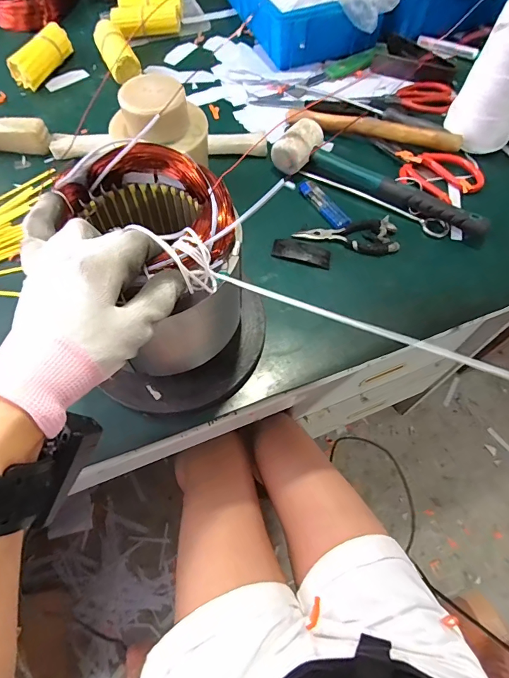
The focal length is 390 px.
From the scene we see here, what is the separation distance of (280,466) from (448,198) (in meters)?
0.433

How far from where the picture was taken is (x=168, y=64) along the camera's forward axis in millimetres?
647

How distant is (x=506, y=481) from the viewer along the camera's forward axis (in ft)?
3.476

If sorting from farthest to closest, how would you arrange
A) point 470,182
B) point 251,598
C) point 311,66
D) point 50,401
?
point 311,66 > point 470,182 > point 251,598 > point 50,401

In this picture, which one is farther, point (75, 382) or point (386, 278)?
point (386, 278)

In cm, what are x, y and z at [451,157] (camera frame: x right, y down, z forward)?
(26.7, -24.5, 53.2)

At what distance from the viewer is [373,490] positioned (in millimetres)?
1016

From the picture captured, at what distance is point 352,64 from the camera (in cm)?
63.6

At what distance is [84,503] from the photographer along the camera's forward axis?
98.5cm

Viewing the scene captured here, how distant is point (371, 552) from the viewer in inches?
19.78

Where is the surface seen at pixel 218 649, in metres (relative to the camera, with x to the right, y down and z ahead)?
(-0.039, 0.340, 0.430)

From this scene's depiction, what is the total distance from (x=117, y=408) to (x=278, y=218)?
11.91 inches

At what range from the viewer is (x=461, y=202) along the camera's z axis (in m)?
0.517

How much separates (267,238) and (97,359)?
321 millimetres

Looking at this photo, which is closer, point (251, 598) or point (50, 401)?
point (50, 401)

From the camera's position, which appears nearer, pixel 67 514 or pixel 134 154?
pixel 134 154

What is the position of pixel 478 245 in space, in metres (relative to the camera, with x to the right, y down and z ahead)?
(0.281, -0.117, 0.494)

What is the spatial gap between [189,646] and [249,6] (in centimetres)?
91.5

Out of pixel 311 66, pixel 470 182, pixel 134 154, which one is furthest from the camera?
pixel 311 66

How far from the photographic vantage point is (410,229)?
1.615ft

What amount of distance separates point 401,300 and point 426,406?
80.8cm

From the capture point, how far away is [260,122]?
59.3cm

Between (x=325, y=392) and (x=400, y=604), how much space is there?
35.9 cm
